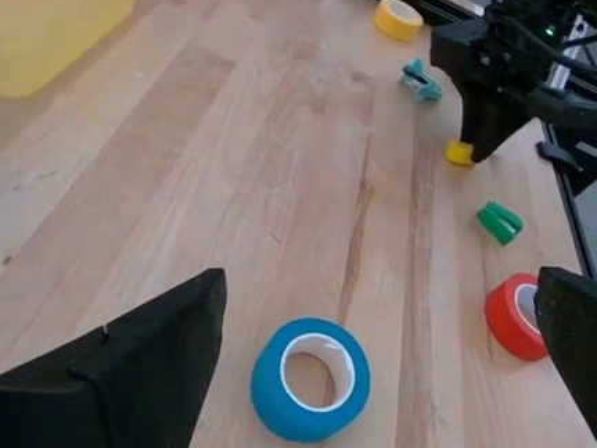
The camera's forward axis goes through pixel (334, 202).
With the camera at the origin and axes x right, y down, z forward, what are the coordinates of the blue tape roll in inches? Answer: (-0.6, 4.2, 8.7)
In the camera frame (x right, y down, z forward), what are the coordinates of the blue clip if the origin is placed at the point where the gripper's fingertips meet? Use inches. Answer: (3.2, -6.3, 15.5)
